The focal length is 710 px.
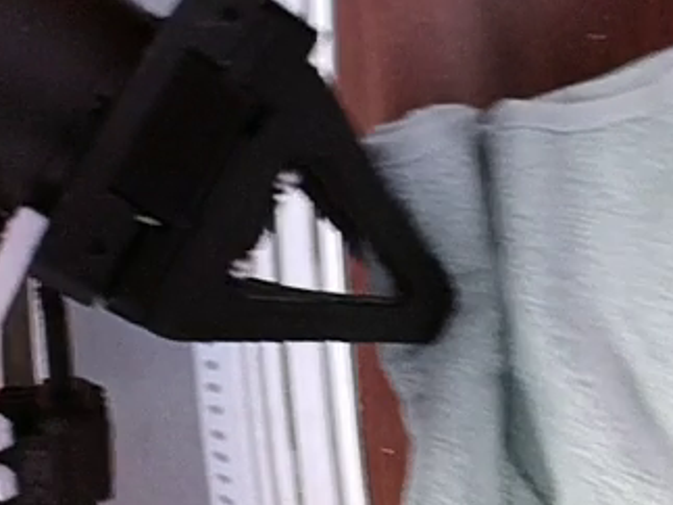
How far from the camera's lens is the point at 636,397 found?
0.159 metres

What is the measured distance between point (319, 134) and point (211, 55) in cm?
3.4

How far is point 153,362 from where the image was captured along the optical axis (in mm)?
417

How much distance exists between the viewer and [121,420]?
48.3 cm

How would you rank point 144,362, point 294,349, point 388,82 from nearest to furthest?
point 388,82 < point 294,349 < point 144,362

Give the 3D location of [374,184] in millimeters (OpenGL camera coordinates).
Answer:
(9, 16, -166)

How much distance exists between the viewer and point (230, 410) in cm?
33.0

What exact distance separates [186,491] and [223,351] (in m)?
0.110

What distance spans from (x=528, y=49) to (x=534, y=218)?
0.047 meters

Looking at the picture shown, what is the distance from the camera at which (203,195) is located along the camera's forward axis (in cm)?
13.6

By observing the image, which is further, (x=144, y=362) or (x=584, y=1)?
(x=144, y=362)

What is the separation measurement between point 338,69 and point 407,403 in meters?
0.130

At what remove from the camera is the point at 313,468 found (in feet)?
0.912

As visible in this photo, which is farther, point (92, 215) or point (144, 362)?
point (144, 362)

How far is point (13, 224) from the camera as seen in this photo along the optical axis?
136 millimetres

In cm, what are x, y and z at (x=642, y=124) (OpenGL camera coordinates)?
(7.3, 3.1, -15.6)

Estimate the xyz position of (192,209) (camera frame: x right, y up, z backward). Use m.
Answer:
(-0.028, 0.008, -0.135)

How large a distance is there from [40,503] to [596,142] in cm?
15.6

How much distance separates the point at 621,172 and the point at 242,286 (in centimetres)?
9.4

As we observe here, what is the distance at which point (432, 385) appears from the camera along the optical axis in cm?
18.7

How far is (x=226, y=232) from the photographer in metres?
0.140

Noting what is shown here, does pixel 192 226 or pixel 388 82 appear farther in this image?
pixel 388 82

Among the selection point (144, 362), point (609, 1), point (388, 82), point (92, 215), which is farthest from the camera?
point (144, 362)
